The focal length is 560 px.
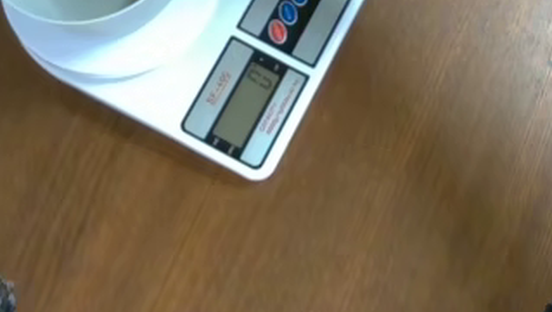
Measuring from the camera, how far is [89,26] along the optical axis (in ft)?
0.975

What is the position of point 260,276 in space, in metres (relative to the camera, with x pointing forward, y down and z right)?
(0.347, 0.073, -0.009)

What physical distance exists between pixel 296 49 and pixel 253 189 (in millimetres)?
93

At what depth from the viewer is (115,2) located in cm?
34.1

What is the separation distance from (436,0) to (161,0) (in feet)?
0.604

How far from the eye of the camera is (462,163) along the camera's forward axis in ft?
1.154

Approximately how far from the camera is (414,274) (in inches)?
13.44

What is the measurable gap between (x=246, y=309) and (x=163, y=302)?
2.00 inches

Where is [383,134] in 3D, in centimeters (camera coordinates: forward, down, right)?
(35.8, -1.4, 6.8)

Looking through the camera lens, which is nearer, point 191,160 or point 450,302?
point 450,302

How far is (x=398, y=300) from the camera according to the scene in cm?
33.9

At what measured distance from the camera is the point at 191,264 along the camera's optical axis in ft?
1.150

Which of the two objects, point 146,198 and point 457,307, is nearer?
point 457,307

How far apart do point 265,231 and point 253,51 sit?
113mm

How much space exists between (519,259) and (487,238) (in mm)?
22

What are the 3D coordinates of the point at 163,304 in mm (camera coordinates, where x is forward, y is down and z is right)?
(347, 89, -68)

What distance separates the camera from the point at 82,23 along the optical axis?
11.50 inches

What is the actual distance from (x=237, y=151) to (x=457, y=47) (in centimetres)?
16.0

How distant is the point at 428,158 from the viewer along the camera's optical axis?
354 millimetres

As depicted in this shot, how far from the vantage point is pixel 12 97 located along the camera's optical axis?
37.9 centimetres

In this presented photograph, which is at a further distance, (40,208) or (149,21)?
(40,208)
